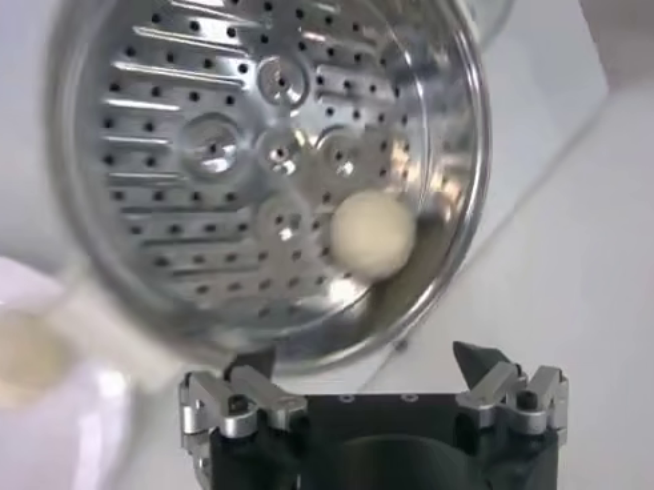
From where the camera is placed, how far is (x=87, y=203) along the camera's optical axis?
0.280 meters

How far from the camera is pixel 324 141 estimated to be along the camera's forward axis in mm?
351

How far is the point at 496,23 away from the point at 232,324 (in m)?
0.532

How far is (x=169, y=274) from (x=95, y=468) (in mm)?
257

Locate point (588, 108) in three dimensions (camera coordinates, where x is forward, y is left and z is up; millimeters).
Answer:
(692, -422, 221)

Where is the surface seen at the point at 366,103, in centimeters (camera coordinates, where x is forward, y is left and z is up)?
(36.2, -3.3, 11.6)

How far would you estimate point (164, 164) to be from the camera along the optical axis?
30.5cm

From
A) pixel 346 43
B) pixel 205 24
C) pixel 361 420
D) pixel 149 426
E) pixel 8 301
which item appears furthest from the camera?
pixel 149 426

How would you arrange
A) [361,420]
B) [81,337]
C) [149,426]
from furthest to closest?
[149,426] → [81,337] → [361,420]

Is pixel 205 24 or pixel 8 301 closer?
pixel 205 24

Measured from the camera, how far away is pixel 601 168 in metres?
0.625

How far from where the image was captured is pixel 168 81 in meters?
0.298

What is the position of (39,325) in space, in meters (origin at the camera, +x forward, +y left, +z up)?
(0.407, 0.259, -0.073)

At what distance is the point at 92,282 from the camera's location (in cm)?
25.1

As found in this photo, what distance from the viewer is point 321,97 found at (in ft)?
1.136

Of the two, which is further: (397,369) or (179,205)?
(397,369)

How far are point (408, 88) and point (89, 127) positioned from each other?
24.0cm

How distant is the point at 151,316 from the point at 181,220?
2.82 inches

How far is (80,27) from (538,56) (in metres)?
0.608

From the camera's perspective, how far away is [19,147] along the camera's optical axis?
0.393m

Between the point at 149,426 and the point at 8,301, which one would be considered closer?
the point at 8,301

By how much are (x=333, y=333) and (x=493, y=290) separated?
32.4cm

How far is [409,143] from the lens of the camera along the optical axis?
1.246 ft
